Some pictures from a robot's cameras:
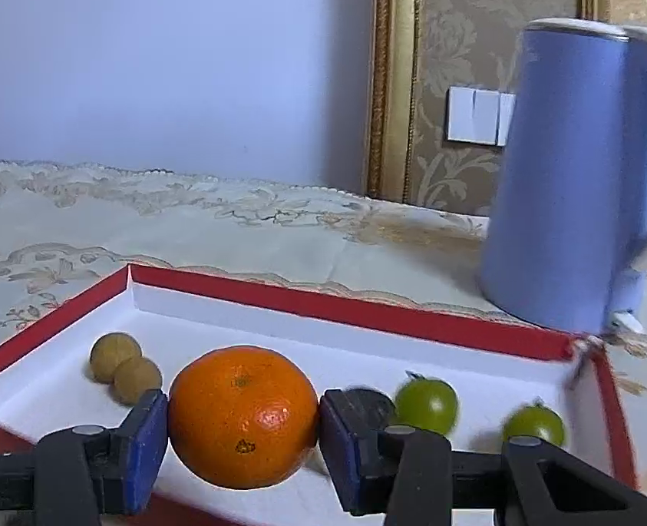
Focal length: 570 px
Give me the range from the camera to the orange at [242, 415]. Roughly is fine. roughly 0.12 m
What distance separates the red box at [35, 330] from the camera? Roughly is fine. roughly 0.30 m
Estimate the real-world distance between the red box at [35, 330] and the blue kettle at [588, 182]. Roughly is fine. roughly 0.38 m
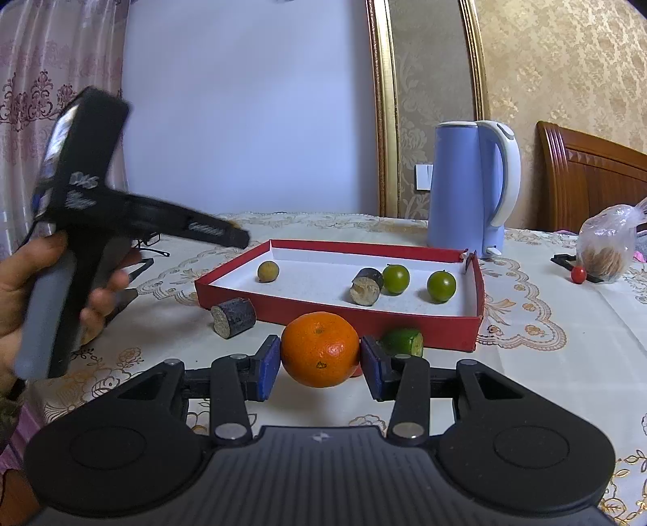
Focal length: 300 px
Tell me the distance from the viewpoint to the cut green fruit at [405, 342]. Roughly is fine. roughly 0.23 m
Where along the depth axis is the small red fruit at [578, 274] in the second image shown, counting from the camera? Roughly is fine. roughly 0.33 m
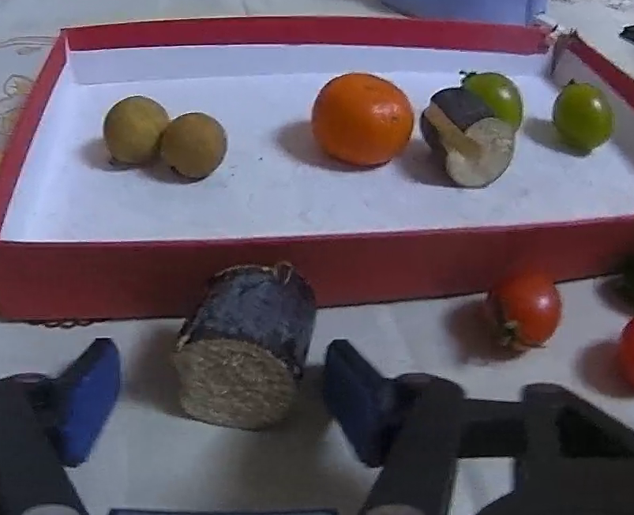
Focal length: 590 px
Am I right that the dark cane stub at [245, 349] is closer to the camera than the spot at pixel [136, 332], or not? yes
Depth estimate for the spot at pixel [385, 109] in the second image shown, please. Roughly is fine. roughly 0.90 m
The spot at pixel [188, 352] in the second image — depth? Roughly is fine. roughly 0.26 m
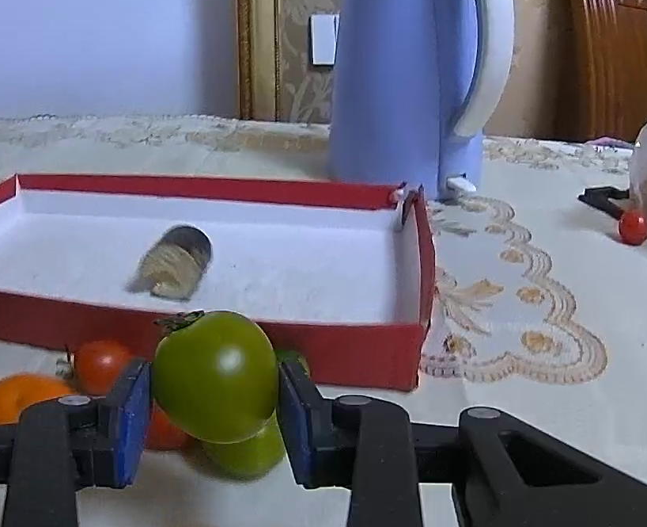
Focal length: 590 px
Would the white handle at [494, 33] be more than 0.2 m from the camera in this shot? yes
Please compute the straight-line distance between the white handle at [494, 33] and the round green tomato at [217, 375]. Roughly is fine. roughly 0.38 m
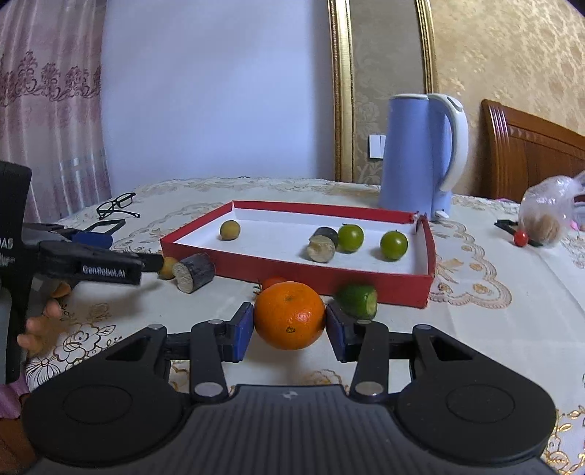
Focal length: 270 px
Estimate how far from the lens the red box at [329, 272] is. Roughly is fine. roughly 0.24 m
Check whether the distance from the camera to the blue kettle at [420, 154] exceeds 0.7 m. no
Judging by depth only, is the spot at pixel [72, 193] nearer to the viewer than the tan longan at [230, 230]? no
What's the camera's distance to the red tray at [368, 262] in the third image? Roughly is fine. roughly 0.18 m
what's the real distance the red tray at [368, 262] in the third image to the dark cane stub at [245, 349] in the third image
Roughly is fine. roughly 0.06 m
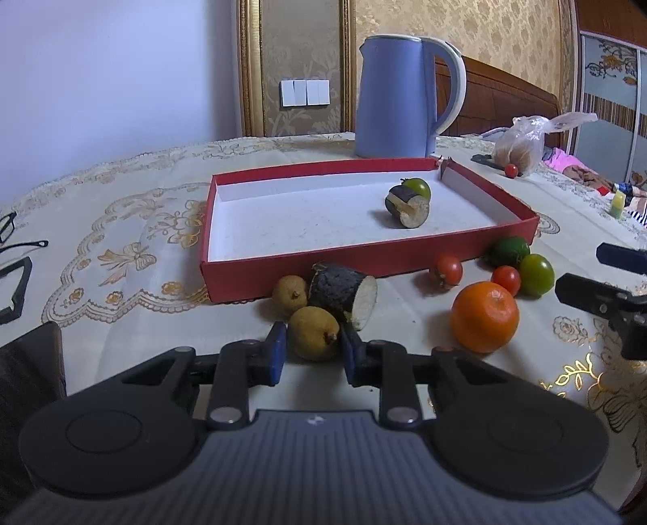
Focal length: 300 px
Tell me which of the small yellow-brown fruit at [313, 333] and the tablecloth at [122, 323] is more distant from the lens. the tablecloth
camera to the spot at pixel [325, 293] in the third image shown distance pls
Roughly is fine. roughly 0.19 m
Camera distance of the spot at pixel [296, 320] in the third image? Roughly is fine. roughly 0.15 m
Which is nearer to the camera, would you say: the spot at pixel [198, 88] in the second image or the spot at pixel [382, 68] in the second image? the spot at pixel [382, 68] in the second image
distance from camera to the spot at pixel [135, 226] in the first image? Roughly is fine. roughly 0.57 m
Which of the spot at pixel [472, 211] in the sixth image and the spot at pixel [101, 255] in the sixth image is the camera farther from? the spot at pixel [472, 211] in the sixth image
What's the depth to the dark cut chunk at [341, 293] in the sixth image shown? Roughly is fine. roughly 0.16 m
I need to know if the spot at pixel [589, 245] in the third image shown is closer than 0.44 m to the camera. yes
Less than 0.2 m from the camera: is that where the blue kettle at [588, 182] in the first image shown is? no
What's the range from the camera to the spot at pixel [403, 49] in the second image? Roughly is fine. roughly 0.83 m
